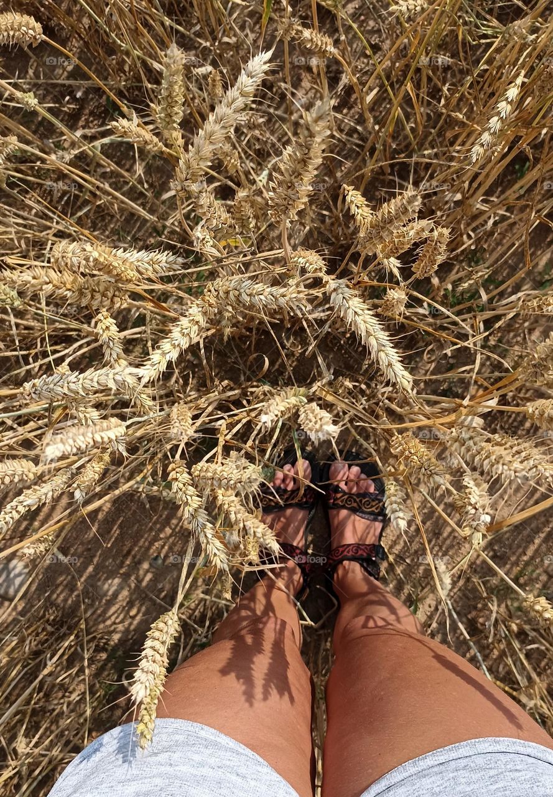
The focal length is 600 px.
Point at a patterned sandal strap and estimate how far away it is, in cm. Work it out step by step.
Pixel: (359, 556)
Opposite edges: (327, 558), (385, 557)
Span in pixels = sqrt((385 - 327)^2 + (558 - 557)^2) = 58 px
Real span: about 7.7 cm
Depth = focal length * real span / span in pixels = 600 * 7.7 / 58 = 79.7 cm
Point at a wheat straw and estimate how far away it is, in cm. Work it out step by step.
Pixel: (153, 672)
Opposite edges: (140, 746), (165, 612)
Span in pixels = sqrt((165 - 140)^2 + (746 - 612)^2) = 136 px
Real span: about 10.0 cm
Depth = focal length * real span / span in pixels = 600 * 10.0 / 136 = 44.1 cm
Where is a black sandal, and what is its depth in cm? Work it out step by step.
Pixel: (292, 500)
Opposite edges: (293, 448), (297, 599)
Span in pixels = sqrt((297 - 293)^2 + (599 - 448)^2) = 151 px
Real span: about 20.5 cm
Depth = focal length * real span / span in pixels = 600 * 20.5 / 151 = 81.5 cm
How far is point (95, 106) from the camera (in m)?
0.808
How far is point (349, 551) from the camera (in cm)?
79.5
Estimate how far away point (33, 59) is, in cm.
80.2
